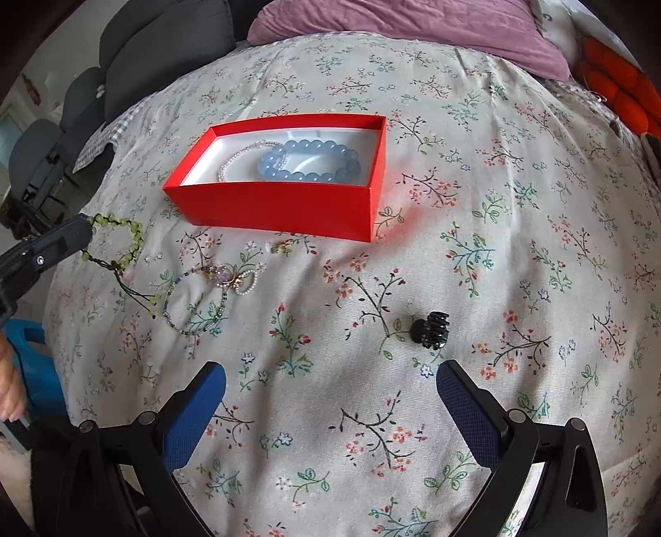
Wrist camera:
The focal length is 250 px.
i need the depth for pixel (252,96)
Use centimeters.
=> Approx. 30.2 centimeters.
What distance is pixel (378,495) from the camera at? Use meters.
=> Approx. 0.119 meters.
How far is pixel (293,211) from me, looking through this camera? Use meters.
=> Approx. 0.173 meters.
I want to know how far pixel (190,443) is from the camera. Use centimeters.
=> Approx. 6.8 centimeters.
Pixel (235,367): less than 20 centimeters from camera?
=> Yes.
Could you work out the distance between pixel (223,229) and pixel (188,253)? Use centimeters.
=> Approx. 4.1 centimeters.
